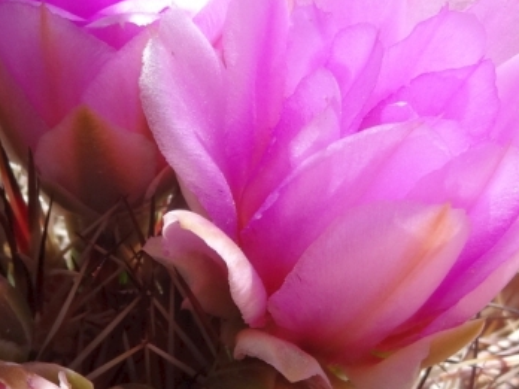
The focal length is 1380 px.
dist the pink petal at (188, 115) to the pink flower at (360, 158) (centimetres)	2.3
